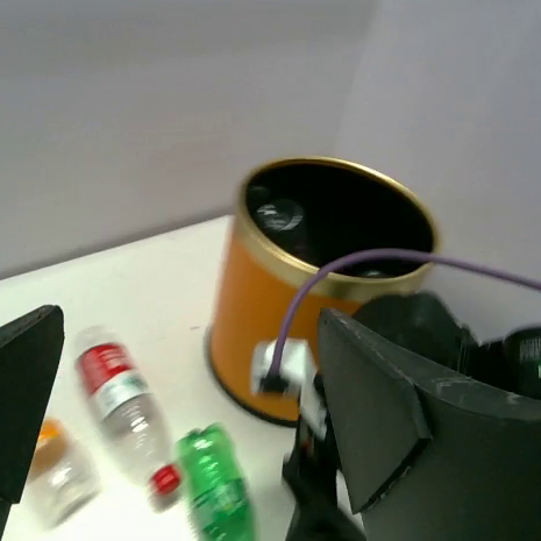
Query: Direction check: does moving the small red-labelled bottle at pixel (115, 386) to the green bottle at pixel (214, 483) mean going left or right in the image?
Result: Right.
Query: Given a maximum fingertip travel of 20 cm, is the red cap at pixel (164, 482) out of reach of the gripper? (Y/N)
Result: Y.
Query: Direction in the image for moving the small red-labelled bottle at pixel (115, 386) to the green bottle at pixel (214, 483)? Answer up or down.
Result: Down.
